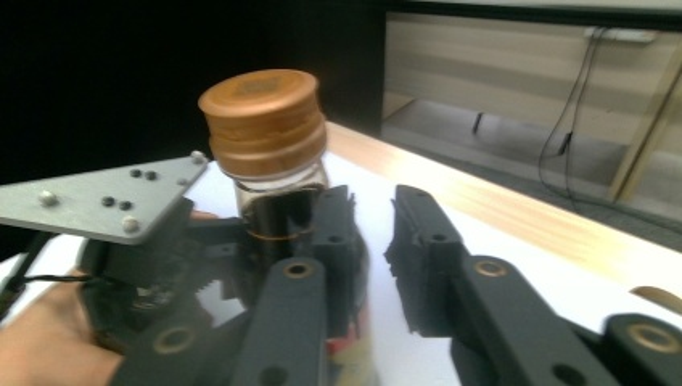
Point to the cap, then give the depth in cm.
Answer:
(264,121), 10.6 cm

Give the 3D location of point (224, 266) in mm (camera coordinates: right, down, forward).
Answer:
(-65, 41, 196)

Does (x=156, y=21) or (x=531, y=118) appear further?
(x=531, y=118)

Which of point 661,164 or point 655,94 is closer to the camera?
point 655,94

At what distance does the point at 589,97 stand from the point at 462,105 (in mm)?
459

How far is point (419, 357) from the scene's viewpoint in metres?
0.278

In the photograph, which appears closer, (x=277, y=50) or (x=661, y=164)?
(x=277, y=50)

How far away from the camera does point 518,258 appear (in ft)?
1.131

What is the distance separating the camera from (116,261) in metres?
0.156

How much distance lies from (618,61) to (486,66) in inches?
16.22

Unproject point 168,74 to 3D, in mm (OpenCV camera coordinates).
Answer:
(-456, -312, 921)

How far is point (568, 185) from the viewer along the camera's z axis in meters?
1.451

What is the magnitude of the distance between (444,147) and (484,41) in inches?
23.00

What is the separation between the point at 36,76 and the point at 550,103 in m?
1.524

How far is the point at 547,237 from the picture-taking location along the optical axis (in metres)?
0.389

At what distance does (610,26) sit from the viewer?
77.4 cm

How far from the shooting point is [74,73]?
0.788 meters

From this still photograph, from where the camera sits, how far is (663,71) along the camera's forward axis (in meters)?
1.036
